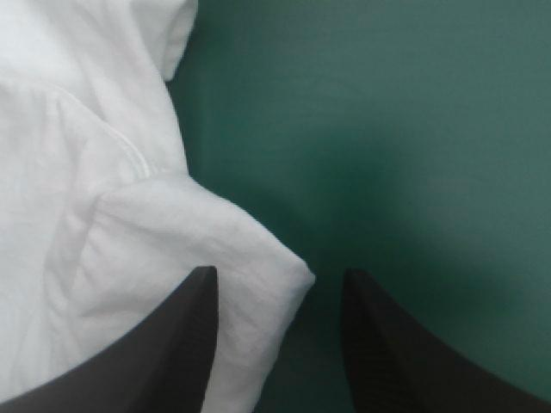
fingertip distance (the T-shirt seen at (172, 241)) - 1.4 in
